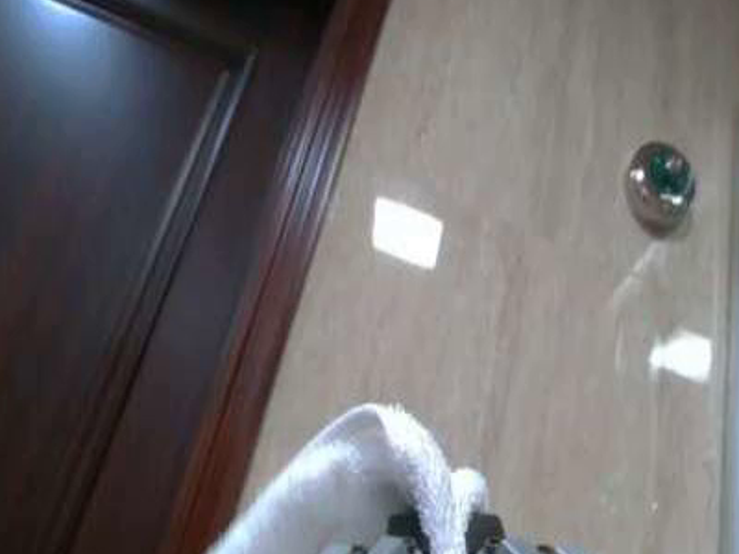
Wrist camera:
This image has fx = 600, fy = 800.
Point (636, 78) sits 32.5 inches from the camera.
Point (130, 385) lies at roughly 28.7 inches from the camera.
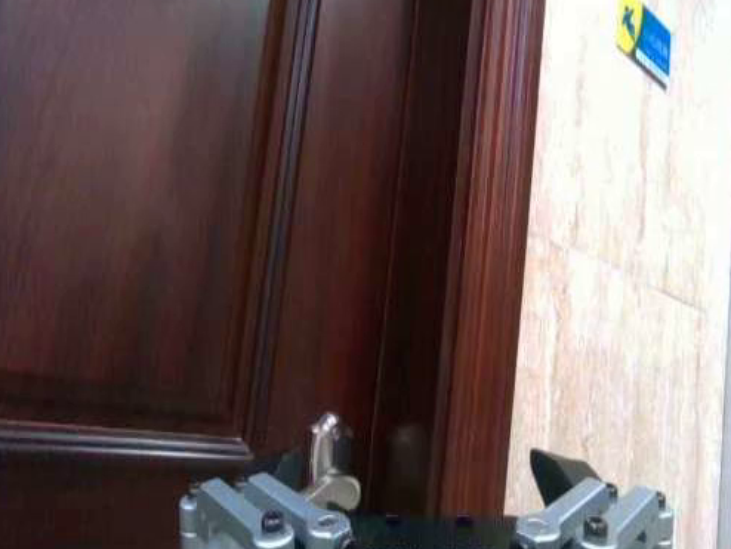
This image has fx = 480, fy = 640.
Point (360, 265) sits 19.2 inches from the camera.
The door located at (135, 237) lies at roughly 15.2 inches from the camera.
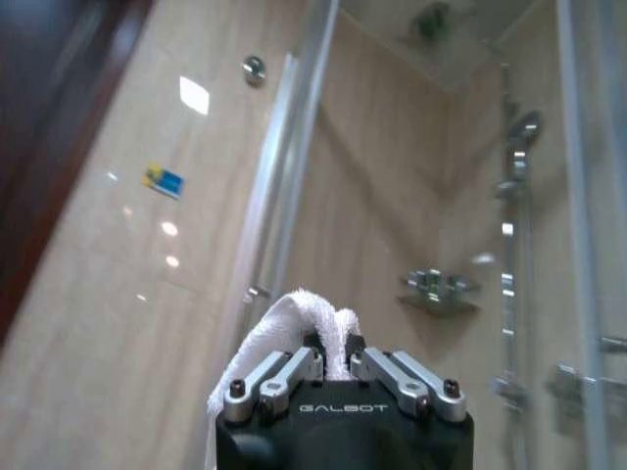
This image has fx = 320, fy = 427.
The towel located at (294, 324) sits 8.2 inches from the camera.
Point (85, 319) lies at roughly 34.4 inches from the camera.
